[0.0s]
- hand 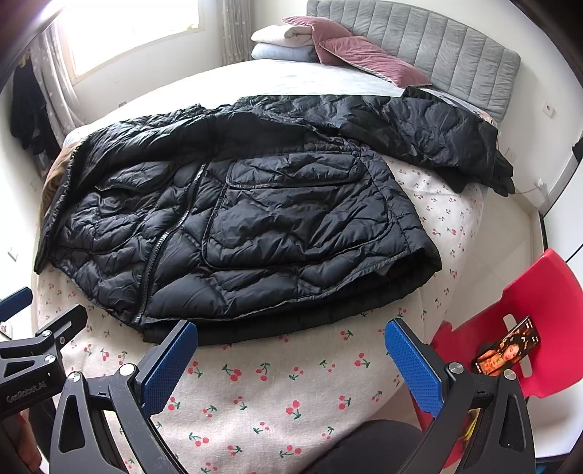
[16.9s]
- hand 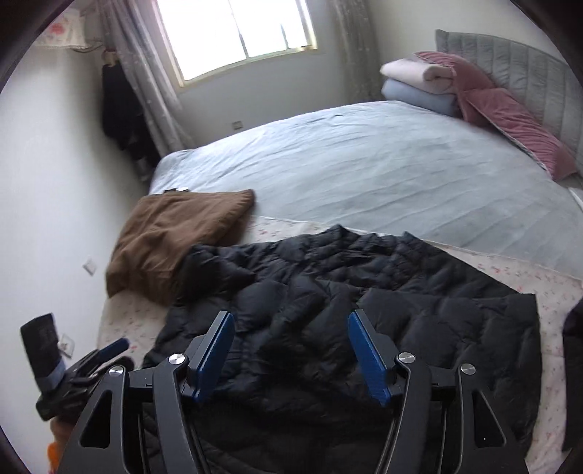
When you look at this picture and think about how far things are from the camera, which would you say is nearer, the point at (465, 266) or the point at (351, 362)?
Comparing the point at (465, 266) with the point at (351, 362), the nearer to the camera is the point at (351, 362).
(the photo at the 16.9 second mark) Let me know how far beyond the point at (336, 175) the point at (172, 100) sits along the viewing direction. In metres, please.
Depth-wise, the point at (172, 100) exceeds the point at (336, 175) by 0.804 meters.
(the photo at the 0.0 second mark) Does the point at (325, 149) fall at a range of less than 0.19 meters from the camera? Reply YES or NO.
NO
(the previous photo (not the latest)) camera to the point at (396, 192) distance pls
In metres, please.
The z-distance from the camera to the point at (396, 192) is 0.265 meters.
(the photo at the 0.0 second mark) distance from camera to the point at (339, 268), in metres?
The point at (339, 268) has a depth from the camera of 0.203 meters.
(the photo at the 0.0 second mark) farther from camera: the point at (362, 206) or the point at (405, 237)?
Of the point at (362, 206) and the point at (405, 237), the one with the larger depth is the point at (362, 206).
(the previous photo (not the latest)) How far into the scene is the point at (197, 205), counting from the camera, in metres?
Along the camera's viewing axis, the point at (197, 205) is 0.278 meters out.
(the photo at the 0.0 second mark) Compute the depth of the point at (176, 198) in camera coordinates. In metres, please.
The camera is separated from the point at (176, 198) by 0.284 meters.
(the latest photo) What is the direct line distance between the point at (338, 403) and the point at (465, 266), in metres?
The distance separating the point at (338, 403) and the point at (465, 266) is roughly 0.258 meters.
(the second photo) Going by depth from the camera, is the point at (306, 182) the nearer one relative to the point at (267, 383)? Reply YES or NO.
NO
